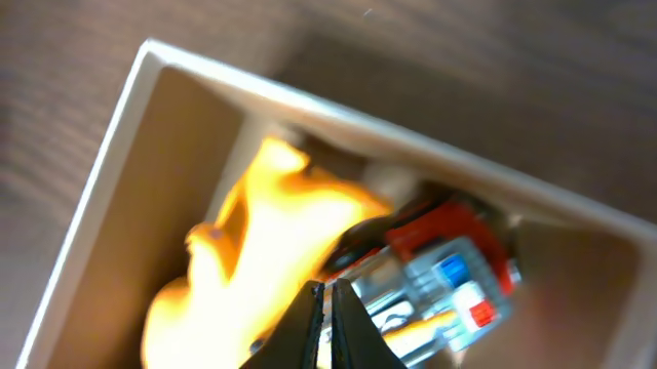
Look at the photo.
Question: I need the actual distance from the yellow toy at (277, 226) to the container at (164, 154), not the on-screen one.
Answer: That's roughly 0.065 metres.

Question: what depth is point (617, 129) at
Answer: Its depth is about 0.195 metres.

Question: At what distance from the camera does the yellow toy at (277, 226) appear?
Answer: The depth is 0.148 metres.

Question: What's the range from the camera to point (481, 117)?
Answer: That's 0.203 metres.

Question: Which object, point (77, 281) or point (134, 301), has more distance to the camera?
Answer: Point (134, 301) is farther.

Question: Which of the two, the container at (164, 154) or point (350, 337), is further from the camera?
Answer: The container at (164, 154) is further.

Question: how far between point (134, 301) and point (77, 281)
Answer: Somewhere around 0.049 metres.

